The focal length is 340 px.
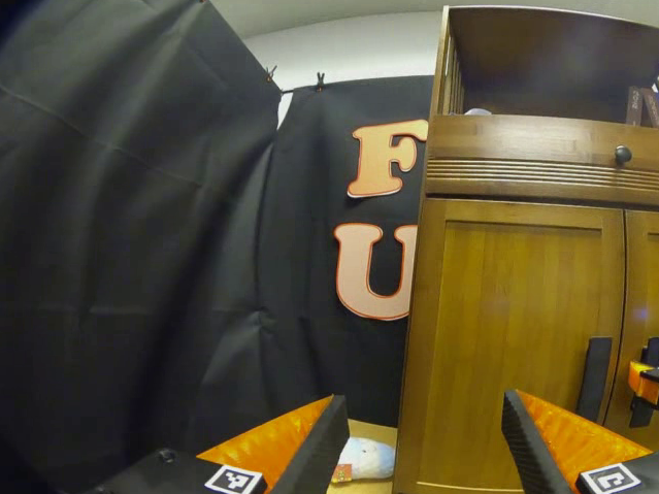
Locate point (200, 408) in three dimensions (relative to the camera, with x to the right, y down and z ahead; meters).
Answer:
(-0.410, 0.509, 0.802)

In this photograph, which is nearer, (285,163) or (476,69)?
(476,69)

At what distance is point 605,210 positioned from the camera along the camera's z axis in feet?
1.042

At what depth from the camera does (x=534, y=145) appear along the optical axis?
0.383m

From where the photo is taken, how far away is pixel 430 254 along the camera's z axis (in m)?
0.415

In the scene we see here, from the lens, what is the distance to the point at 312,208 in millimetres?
1123

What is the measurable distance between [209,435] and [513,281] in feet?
3.122

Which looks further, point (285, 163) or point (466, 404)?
point (285, 163)

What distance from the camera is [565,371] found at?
1.028 feet

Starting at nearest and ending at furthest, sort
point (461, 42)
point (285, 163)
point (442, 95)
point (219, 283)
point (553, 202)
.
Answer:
point (553, 202)
point (442, 95)
point (461, 42)
point (219, 283)
point (285, 163)

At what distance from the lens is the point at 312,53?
6.588ft

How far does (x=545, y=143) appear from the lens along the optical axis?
37.6 centimetres

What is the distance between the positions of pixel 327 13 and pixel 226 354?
2748mm

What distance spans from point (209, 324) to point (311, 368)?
40.5cm

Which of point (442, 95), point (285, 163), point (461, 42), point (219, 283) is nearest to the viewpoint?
point (442, 95)

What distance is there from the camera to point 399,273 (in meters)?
0.936

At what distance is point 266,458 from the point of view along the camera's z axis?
0.091 metres

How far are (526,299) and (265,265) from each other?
843 millimetres

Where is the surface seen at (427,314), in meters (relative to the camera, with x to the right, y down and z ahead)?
(0.123, 0.099, 0.404)

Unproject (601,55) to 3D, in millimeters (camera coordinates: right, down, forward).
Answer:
(633, -582, 484)

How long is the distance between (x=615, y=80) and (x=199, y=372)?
1.484 metres

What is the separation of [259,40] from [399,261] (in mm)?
2629

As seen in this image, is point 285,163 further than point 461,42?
Yes
